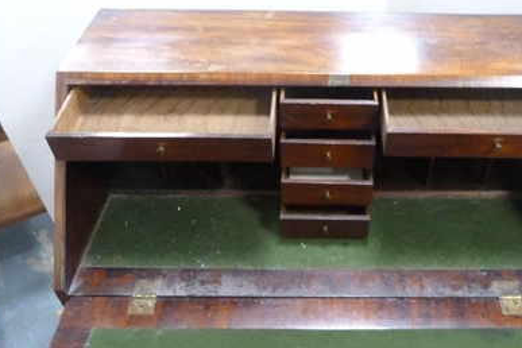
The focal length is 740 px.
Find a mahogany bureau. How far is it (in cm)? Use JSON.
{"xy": [324, 176], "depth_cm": 139.6}
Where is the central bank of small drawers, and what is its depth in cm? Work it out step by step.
Pixel: (327, 161)
Edges: (324, 238), (331, 88)
Apparent span = √((331 - 324)² + (238 - 88)²) = 150 px
Actual span ≈ 26.7 cm
Depth = focal length × actual span / apparent span = 740 × 26.7 / 150 = 131.7 cm
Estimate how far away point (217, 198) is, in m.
1.48
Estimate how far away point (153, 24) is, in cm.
137.3
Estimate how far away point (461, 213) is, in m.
1.45
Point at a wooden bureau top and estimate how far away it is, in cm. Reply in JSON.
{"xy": [321, 50], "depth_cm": 130.3}
